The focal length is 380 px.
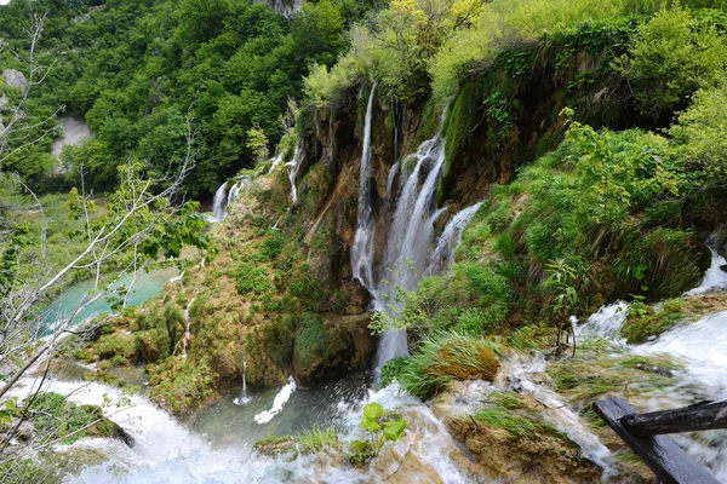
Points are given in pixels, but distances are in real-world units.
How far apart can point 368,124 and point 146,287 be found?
14.9m

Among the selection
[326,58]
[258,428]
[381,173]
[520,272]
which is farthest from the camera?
[326,58]

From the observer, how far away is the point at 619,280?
4527 mm

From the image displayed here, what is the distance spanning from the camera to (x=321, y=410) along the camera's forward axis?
11.5m

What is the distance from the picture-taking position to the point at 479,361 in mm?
3873

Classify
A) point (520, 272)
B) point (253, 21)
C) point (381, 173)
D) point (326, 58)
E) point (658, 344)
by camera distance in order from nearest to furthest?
point (658, 344)
point (520, 272)
point (381, 173)
point (326, 58)
point (253, 21)

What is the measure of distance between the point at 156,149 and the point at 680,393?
34.0 meters

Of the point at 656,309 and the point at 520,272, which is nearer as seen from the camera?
the point at 656,309

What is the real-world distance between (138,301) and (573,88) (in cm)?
2048

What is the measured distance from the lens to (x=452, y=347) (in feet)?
13.4

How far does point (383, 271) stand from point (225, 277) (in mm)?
7485

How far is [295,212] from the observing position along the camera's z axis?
19.6 m

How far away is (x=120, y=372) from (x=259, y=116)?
19.6 m

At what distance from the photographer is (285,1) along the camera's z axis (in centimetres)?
3534

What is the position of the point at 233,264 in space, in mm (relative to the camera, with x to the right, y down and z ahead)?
(-5928, 1020, 17422)

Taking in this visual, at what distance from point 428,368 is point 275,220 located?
17.4m

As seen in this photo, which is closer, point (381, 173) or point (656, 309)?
point (656, 309)

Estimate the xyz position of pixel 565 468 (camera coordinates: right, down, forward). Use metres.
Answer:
(1.45, 1.63, 2.74)

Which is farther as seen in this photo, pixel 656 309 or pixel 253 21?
pixel 253 21

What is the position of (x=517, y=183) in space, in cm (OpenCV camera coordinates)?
(302, -115, 748)

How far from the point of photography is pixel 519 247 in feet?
20.0

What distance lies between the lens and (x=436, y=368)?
3971 millimetres

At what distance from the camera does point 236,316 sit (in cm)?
1463
